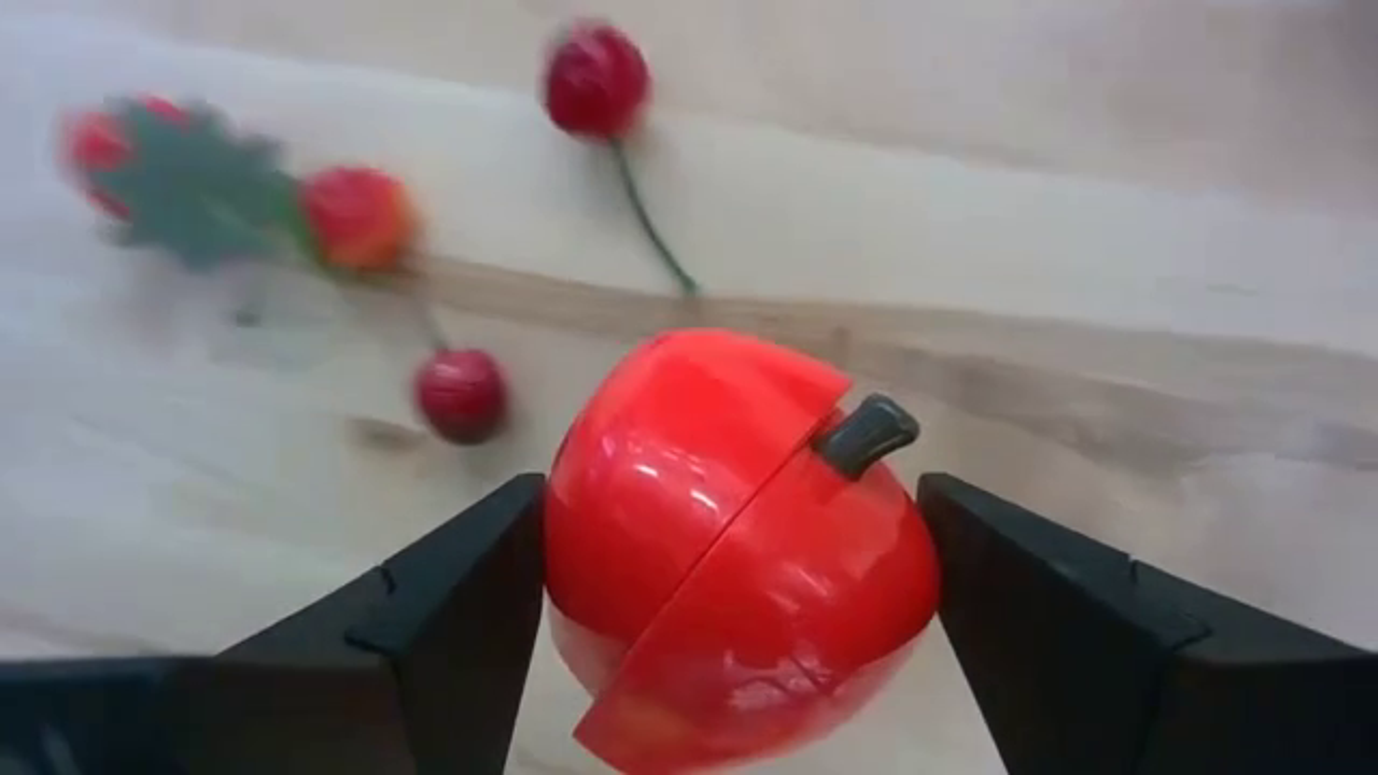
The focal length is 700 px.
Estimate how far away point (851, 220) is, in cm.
16.3
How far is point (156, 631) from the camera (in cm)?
18.6
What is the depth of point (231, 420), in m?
0.185
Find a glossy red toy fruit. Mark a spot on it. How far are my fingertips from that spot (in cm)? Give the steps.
Where the fingertips would meet: at (754, 502), depth ≈ 10.9 cm
Glossy red toy fruit: at (743, 558), depth ≈ 8.3 cm
Forward = object depth - fingertip depth = 8.3 - 10.9 = -2.6 cm
Right of the fingertips ≈ -0.4 cm
Down from the fingertips ≈ 0.2 cm
Distance = sqrt(forward^2 + right^2 + down^2) = sqrt((-2.6)^2 + (-0.4)^2 + 0.2^2) = 2.6 cm
